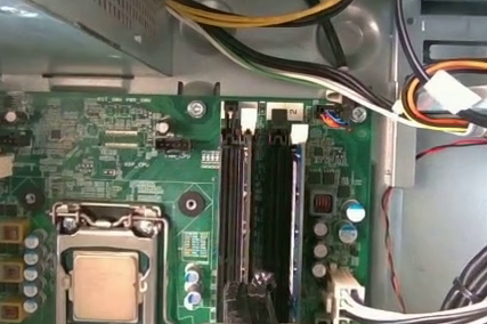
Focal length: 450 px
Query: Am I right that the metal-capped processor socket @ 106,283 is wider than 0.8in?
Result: Yes.
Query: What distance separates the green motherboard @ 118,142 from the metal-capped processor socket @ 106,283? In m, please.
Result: 0.064m.
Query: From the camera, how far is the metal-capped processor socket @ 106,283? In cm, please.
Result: 20.2cm.
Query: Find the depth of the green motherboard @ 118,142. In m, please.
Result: 0.207m.
